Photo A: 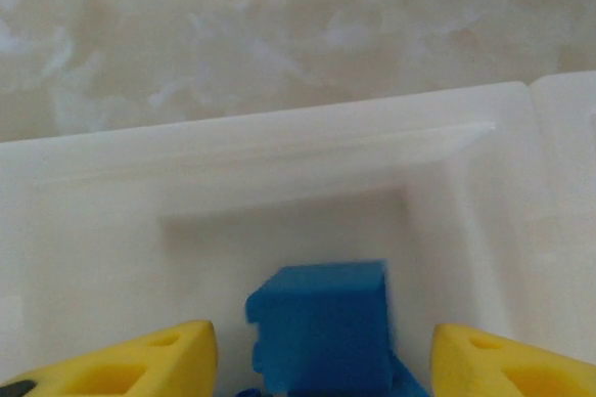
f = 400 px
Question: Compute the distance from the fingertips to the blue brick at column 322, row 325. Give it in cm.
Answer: approximately 2.0cm

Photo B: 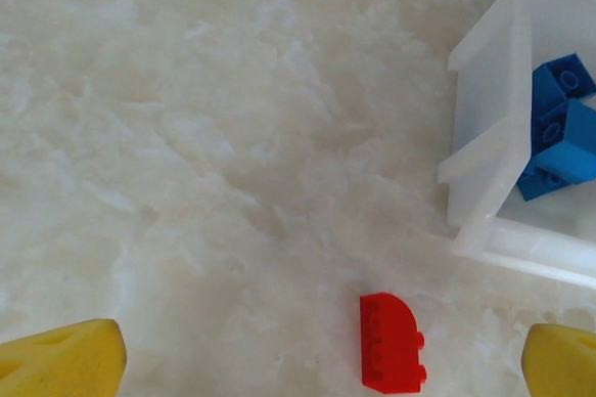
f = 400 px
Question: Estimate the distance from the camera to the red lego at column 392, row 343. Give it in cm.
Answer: approximately 19.7cm

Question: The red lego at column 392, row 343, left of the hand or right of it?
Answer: right

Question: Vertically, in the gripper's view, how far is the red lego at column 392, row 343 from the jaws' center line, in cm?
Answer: 7.9cm down

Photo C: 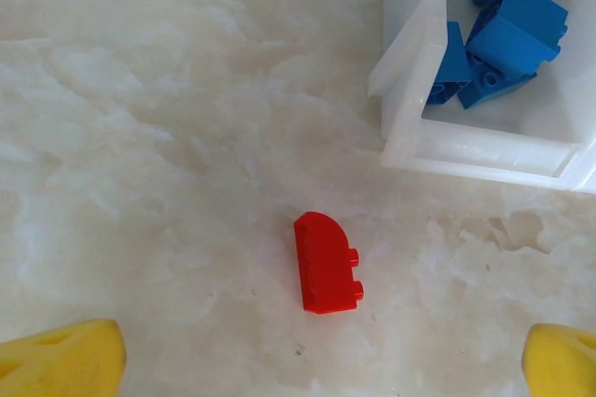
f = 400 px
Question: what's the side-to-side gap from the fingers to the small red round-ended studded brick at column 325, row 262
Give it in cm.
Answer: 0.1cm right

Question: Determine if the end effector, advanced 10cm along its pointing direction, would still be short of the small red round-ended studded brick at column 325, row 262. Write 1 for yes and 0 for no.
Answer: 0

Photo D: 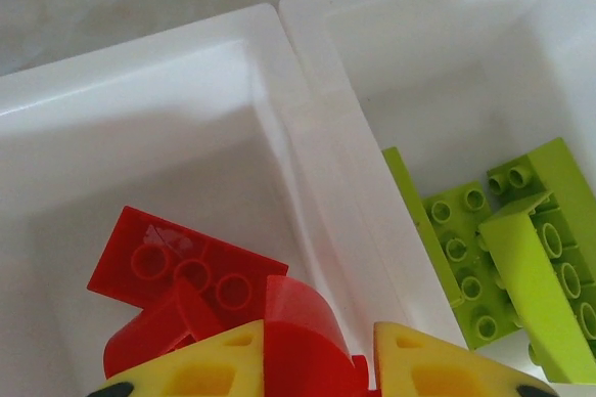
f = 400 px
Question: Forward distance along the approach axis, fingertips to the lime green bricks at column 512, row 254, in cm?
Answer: approximately 5.0cm

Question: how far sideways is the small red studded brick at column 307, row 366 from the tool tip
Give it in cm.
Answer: 0.3cm left

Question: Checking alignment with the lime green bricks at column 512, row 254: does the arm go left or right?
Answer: right

